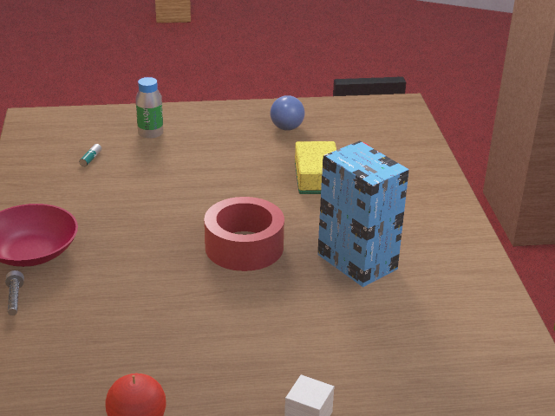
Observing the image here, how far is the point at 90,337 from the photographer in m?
1.149

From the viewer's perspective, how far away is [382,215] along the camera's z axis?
119.6 centimetres

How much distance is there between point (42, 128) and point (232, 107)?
1.062 ft

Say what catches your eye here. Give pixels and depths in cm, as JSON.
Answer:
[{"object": "battery", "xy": [90, 155], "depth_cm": 148.4}, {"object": "ball", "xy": [287, 113], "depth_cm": 155.1}]

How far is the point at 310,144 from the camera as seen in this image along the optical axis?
4.841ft

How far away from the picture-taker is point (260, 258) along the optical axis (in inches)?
49.61

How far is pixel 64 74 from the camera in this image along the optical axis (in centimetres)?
375.7

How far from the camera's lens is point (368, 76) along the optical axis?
3.794 meters

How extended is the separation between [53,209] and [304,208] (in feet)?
1.177

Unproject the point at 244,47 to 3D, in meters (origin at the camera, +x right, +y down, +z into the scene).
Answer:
(-0.141, -0.677, 4.007)

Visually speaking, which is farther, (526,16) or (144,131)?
(526,16)

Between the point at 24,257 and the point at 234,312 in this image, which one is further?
the point at 24,257

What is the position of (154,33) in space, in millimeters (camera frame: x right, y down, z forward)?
(-530, -754, 4108)

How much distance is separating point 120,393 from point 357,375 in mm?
280

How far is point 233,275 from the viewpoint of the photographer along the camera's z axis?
1.258m

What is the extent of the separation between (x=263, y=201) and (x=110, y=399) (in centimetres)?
41.4

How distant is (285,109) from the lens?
1.551 meters

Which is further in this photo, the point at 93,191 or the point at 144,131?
the point at 144,131
